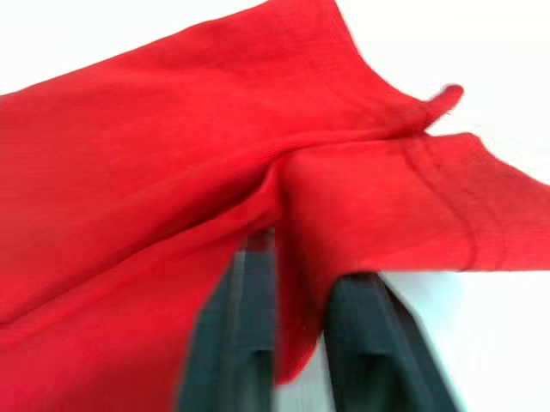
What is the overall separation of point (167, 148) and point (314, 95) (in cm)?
5.7

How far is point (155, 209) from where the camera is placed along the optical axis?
100mm

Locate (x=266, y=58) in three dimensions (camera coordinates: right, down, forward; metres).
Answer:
(-0.004, -0.057, 0.133)

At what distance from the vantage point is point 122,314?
0.095 meters

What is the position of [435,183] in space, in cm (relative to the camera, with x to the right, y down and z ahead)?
(4.2, -0.5, 8.8)

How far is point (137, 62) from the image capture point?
13.9 centimetres

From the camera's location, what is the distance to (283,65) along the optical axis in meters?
0.132

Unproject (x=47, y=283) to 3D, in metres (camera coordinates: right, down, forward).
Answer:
(-0.067, 0.024, 0.098)

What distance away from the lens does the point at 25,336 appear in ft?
0.314

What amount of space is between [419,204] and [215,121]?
0.249 feet

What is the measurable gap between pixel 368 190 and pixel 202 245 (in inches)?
1.92

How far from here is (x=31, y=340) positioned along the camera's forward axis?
9.6cm

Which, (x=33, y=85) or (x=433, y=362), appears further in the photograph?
(x=33, y=85)

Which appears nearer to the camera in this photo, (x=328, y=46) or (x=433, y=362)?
(x=433, y=362)

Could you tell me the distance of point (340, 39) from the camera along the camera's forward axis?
13.9 centimetres

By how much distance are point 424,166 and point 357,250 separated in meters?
0.043

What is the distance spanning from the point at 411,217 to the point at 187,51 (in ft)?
0.361

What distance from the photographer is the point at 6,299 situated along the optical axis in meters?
0.096

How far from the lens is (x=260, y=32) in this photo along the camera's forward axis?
0.132m

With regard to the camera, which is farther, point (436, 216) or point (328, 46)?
point (328, 46)

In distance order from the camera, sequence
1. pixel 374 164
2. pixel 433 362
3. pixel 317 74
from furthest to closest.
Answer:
pixel 317 74, pixel 374 164, pixel 433 362

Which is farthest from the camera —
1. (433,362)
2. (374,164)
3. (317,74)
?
(317,74)
